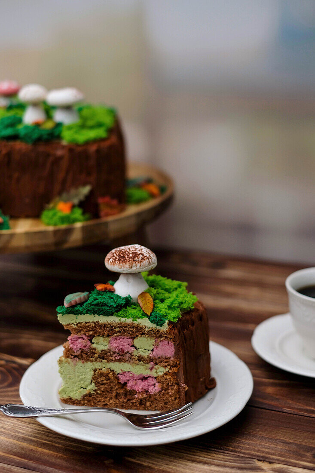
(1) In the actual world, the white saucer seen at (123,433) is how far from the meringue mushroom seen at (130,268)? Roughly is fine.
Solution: 0.13 m
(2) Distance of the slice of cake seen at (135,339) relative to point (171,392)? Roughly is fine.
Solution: 0.05 m
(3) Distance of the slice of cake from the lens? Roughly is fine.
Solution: 0.65 m
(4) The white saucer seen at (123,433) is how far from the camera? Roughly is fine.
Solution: 0.62 m
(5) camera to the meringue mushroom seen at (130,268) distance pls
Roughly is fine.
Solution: 0.65 m
